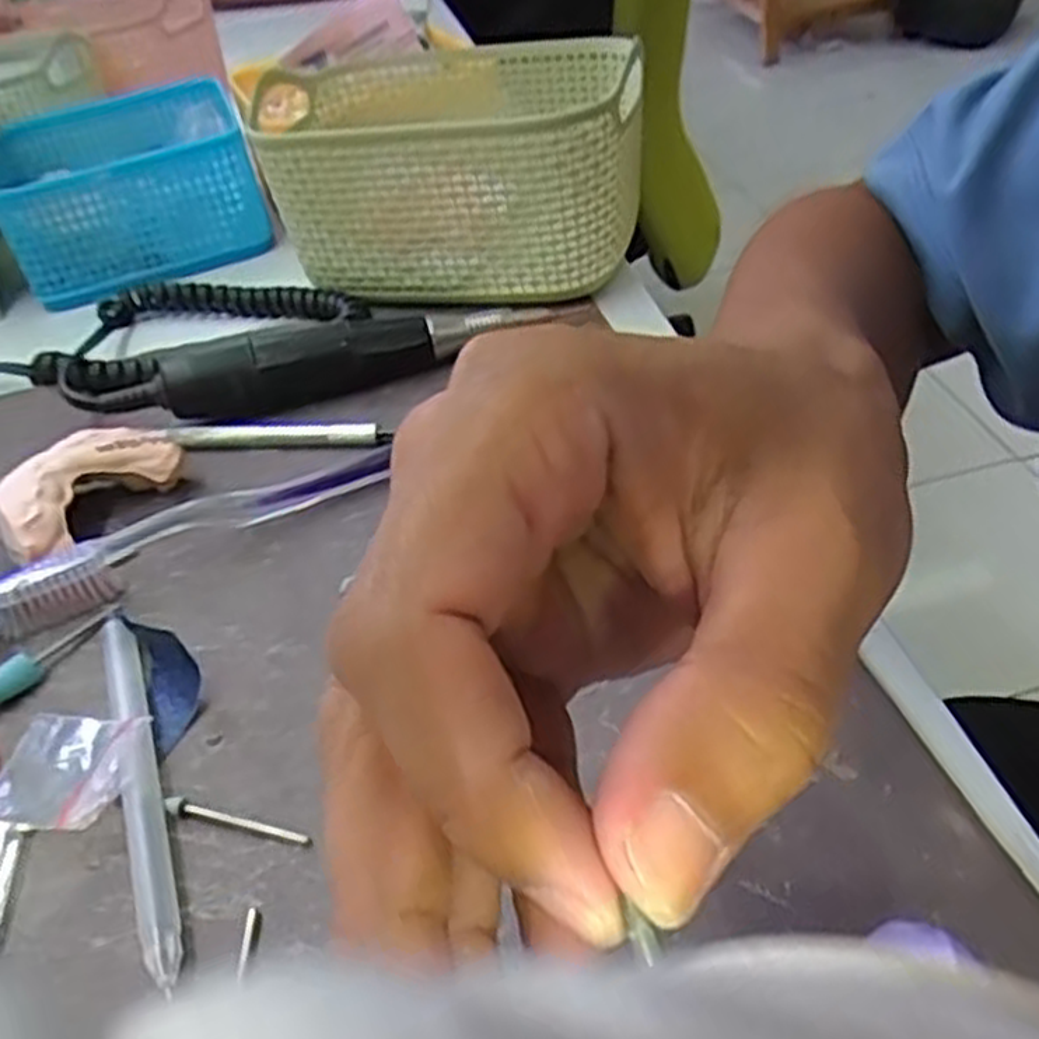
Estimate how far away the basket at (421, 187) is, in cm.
46.9
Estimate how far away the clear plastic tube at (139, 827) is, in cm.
26.1
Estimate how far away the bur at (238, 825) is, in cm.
25.1
